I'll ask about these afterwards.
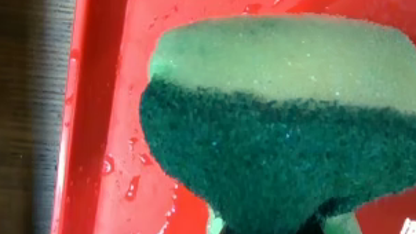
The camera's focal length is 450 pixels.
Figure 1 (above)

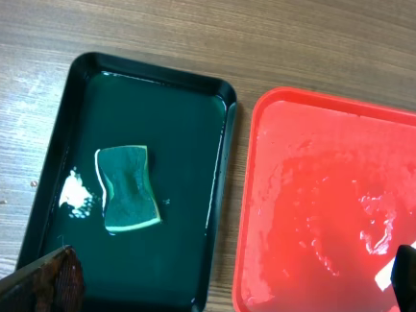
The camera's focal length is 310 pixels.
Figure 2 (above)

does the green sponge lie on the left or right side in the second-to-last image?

Right

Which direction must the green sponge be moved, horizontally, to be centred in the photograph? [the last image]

Right

